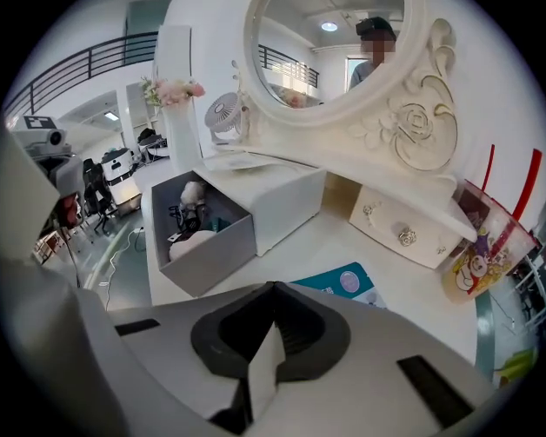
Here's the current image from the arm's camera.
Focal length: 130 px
Any box in view?
Yes.
